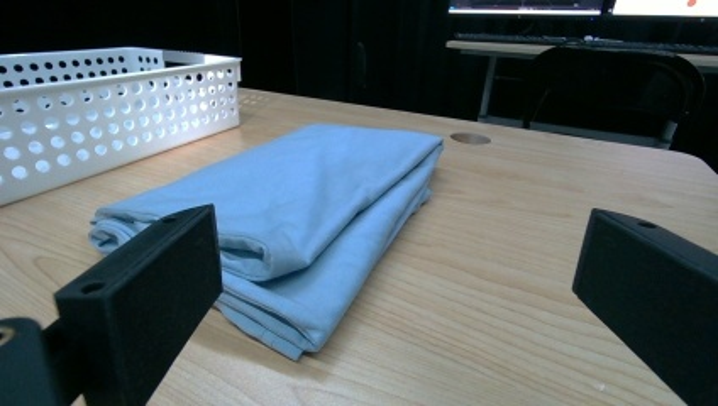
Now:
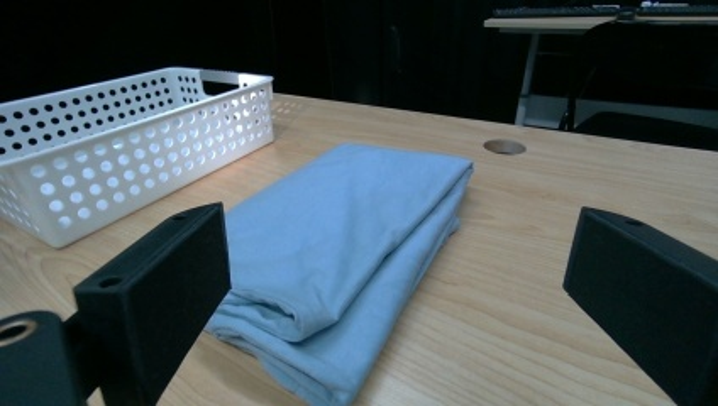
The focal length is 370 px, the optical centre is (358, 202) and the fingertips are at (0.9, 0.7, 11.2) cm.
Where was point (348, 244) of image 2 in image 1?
[320, 201]
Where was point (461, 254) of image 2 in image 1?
[433, 221]
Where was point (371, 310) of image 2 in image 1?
[345, 258]
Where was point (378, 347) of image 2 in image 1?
[352, 294]
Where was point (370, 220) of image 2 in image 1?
[342, 182]
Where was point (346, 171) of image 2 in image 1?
[316, 144]
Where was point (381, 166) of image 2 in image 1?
[353, 140]
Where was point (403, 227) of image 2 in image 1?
[377, 186]
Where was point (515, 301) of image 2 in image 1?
[489, 260]
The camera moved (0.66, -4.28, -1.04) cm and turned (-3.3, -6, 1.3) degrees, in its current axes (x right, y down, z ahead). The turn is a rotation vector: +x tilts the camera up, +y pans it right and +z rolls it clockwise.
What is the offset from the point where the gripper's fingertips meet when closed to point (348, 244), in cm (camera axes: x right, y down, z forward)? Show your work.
Same point in image 1: (320, 201)
Lens distortion: small
Without the rotation = (320, 201) rotated by (3.3, 6, -1.3) degrees = (359, 180)
Disparity in y = 180 - 244 = -64 px
Pixels from centre = 180 - 202 = -22 px
Depth = (focal length * move down - pixels from centre * move ahead) / disparity = (370 * (-4.28) - (-22) * (-1.04)) / (-64) = (-1583.6 - 22.88) / (-64) = -1606.48 / (-64) = 25.1 cm
Right of the camera = (x - centre x) * depth / focal length = (348 - 358) * 25.1 / 370 = -0.7 cm
Down from the camera = (y - centre y) * depth / focal length = (244 - 202) * 25.1 / 370 = 2.8 cm
From the fingertips = (right, down, depth) - fingertips = (-0.7, 2.8, 25.1) - (0.9, 0.7, 11.2) = (-1.6, 2.1, 13.9) cm
Between the fingers? no
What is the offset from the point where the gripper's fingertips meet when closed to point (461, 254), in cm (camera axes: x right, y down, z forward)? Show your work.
Same point in image 1: (433, 221)
Lens distortion: small
Without the rotation = (433, 221) rotated by (3.3, 6, -1.3) degrees = (474, 198)
Disparity in y = 198 - 254 = -56 px
Pixels from centre = 198 - 202 = -4 px
Depth = (focal length * move down - pixels from centre * move ahead) / disparity = (370 * (-4.28) - (-4) * (-1.04)) / (-56) = (-1583.6 - 4.16) / (-56) = -1587.76 / (-56) = 28.4 cm
Right of the camera = (x - centre x) * depth / focal length = (461 - 358) * 28.4 / 370 = 7.9 cm
Down from the camera = (y - centre y) * depth / focal length = (254 - 202) * 28.4 / 370 = 4.0 cm
From the fingertips = (right, down, depth) - fingertips = (7.9, 4.0, 28.4) - (0.9, 0.7, 11.2) = (7.0, 3.3, 17.2) cm
Between the fingers? no
